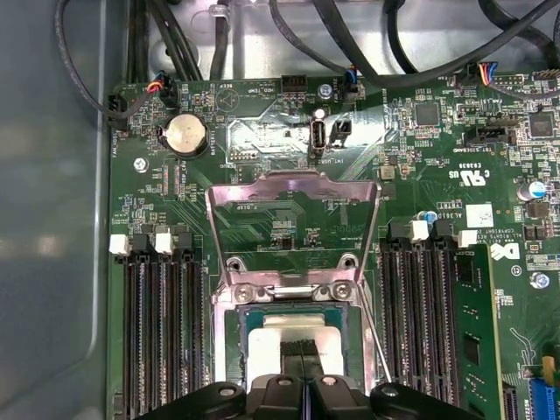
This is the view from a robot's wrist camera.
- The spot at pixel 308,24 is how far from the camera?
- 0.197 m
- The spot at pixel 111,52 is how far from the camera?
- 0.183 m
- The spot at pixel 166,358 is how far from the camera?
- 0.164 m
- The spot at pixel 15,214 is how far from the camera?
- 0.115 m
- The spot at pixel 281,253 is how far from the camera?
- 0.170 m
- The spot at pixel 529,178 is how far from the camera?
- 0.173 m
